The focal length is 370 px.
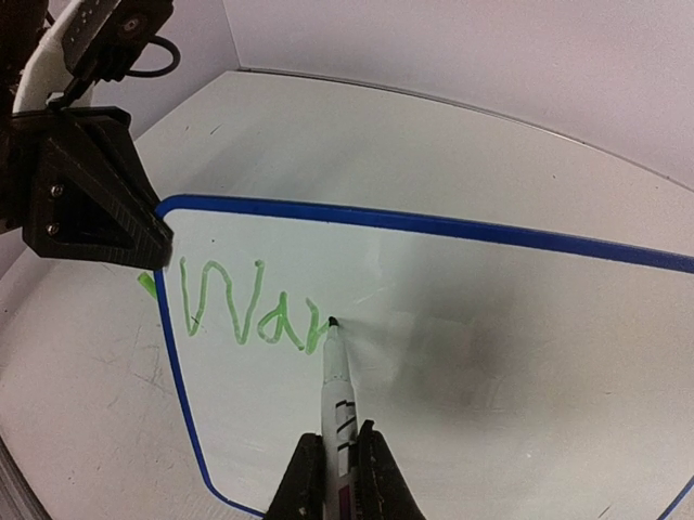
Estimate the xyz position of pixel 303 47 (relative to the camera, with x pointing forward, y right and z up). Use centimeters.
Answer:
(63.1, -6.8, 41.1)

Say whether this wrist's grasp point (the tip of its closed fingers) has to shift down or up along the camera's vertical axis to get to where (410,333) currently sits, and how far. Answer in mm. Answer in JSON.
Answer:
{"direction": "up", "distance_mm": 26}

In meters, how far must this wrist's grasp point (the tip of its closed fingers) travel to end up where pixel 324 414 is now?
0.012

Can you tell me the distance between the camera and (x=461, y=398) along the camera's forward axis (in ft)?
0.448

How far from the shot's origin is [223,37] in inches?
27.18

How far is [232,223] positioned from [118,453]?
27.2cm

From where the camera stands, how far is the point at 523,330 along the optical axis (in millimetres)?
120

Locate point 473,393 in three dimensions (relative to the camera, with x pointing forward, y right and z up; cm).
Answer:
(13.4, 5.3, -5.2)

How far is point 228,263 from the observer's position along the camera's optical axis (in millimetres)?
144

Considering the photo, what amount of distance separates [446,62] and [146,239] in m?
0.537

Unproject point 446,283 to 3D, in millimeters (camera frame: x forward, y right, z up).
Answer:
(122, 36, -7)

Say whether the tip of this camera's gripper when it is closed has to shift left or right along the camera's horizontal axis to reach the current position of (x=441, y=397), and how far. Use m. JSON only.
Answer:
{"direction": "right", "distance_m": 0.039}

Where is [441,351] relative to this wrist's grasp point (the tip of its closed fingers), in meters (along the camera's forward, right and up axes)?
(0.037, 0.036, 0.018)

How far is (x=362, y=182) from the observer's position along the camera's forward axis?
0.432 metres

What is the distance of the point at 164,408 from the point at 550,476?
29.6 cm

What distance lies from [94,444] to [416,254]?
1.111 feet

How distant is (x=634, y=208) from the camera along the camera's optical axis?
0.360 m

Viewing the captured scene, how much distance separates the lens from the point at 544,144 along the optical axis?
0.442m

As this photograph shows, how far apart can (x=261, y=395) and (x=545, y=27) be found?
1.759ft

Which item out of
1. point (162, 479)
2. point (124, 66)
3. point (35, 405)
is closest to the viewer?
point (124, 66)

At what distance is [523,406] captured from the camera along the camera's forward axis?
0.130 m

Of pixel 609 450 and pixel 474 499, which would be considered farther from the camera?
pixel 474 499

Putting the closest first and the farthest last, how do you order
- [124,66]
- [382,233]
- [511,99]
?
[382,233] < [124,66] < [511,99]

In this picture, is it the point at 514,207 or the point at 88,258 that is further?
the point at 514,207

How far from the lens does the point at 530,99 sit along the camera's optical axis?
1.562 feet

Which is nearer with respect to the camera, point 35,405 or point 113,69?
point 113,69

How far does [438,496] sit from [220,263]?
0.516 feet
